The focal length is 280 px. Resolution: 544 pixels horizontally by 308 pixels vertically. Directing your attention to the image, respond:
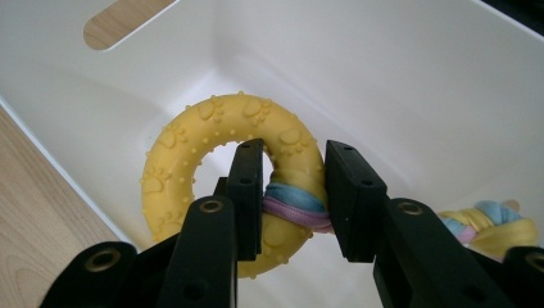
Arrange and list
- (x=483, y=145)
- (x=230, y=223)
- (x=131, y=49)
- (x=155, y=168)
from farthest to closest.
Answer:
(x=131, y=49), (x=483, y=145), (x=155, y=168), (x=230, y=223)

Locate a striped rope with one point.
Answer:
[291, 200]

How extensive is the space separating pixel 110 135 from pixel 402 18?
0.737 feet

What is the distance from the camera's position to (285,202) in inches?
3.59

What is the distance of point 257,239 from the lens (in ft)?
0.264

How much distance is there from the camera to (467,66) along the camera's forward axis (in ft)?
0.523

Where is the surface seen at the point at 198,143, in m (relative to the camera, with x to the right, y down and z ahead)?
(-0.027, -0.004, 0.104)

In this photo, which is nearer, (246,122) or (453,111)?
(246,122)

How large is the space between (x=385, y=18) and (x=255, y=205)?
15.7cm

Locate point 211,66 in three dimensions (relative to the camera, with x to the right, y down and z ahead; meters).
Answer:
(-0.061, -0.088, 0.279)

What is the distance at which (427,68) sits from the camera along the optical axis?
0.177 metres

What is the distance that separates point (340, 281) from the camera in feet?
0.737

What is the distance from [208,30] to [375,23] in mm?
146

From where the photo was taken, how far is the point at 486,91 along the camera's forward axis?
16.1 cm

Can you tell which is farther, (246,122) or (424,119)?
(424,119)

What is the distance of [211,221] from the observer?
0.066 m

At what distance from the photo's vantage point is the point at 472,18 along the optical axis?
0.142 metres

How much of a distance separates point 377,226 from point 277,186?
0.110ft
